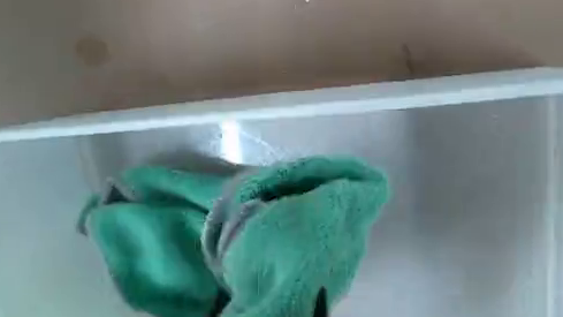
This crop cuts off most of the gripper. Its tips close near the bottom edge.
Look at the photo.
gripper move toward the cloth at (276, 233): 0.3 cm right, 3.4 cm up, 2.4 cm back
